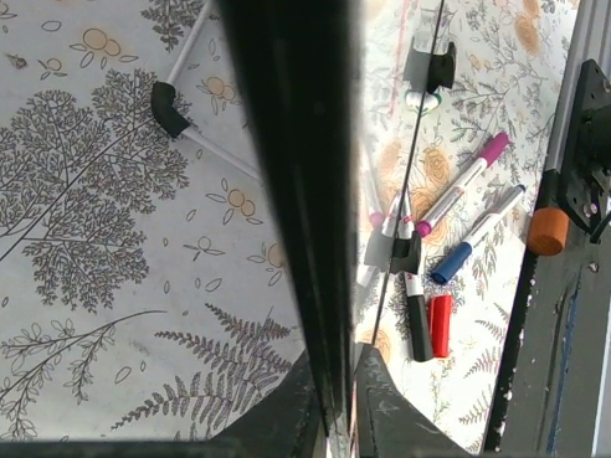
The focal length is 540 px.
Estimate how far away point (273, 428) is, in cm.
8.5
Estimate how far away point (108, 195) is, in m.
0.236
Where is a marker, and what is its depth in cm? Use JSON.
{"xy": [494, 148], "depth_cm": 42.0}
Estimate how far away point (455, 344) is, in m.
0.366
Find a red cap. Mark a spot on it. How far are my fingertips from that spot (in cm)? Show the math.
Where the fingertips would meet: at (337, 352), depth ≈ 14.9 cm
Red cap: at (440, 313), depth ≈ 34.8 cm
Ahead = object depth - fingertip depth = 34.8 - 14.9 = 19.9 cm
Right of the fingertips ≈ 6.4 cm
Down from the fingertips ≈ 0.0 cm
Straight-line distance = sqrt(ahead^2 + right^2 + down^2) = sqrt(19.9^2 + 6.4^2 + 0.0^2) = 20.9 cm
